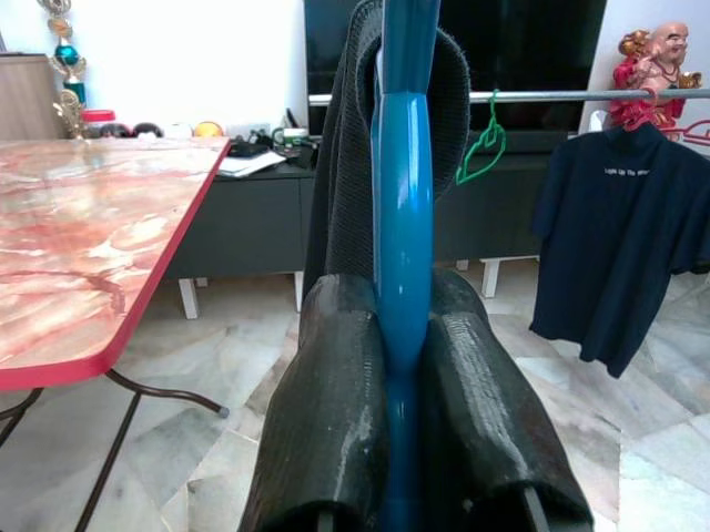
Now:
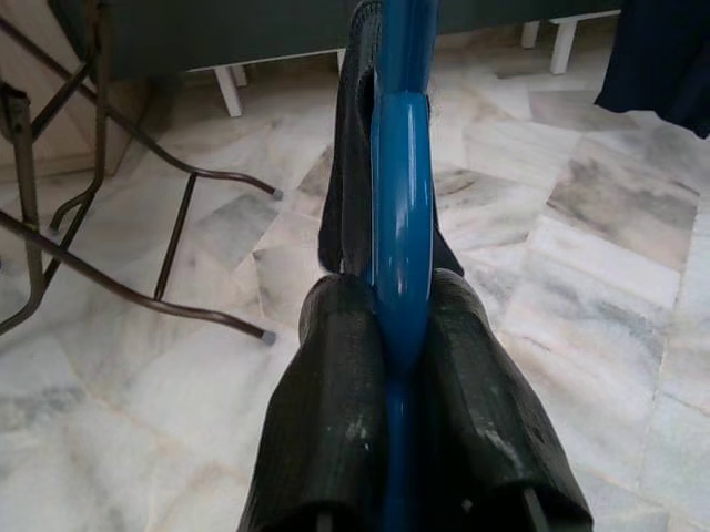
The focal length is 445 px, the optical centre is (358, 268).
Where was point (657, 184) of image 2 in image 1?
[582, 417]
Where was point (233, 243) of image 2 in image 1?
[168, 469]
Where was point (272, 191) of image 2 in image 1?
[218, 409]
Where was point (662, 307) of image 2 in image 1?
out of view
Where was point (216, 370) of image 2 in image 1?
out of view
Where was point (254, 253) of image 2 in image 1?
[189, 484]
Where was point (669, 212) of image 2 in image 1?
[596, 449]
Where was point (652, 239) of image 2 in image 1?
[584, 481]
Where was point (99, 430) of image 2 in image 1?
out of view
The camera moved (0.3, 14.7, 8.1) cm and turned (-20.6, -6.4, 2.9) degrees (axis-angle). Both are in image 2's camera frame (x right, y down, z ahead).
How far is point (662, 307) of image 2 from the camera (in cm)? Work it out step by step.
Same point in image 1: out of view, so can't triangulate
Depth by eye ~ 85.7 cm
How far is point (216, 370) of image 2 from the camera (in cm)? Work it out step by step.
Same point in image 1: out of view, so can't triangulate
Depth by eye ~ 84.1 cm
